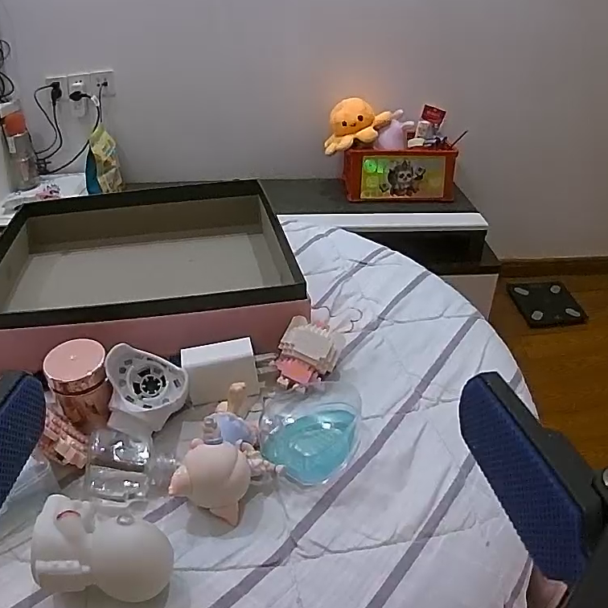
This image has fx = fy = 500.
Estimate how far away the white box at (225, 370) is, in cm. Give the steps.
True size ≈ 4.6 cm
Opposite edges: (187, 377), (254, 365)
Apparent size = √((254 − 187)² + (377 − 365)²) = 68 px
Distance from the camera = focal length × true size / apparent size = 500 × 4.6 / 68 = 33.8 cm
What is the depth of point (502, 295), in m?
1.628
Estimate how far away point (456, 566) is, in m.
0.199
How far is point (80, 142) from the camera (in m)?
1.602
